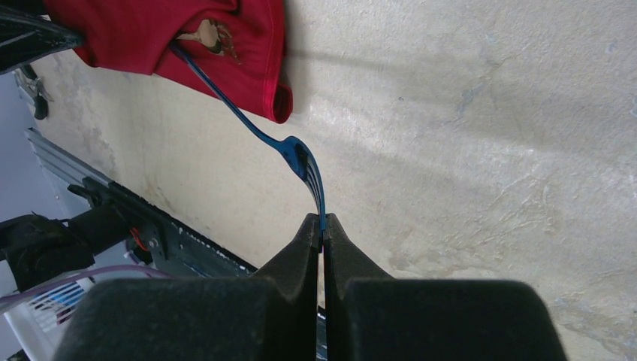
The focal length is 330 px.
distance camera to the spot at (57,247) = 40.3 centimeters
the spot at (448,159)-the spot at (98,28) closer to camera = The spot at (448,159)
larger camera distance the spot at (212,21) or the spot at (430,53) = The spot at (212,21)
farther from lens, the spot at (140,97) or the spot at (459,332) = The spot at (140,97)
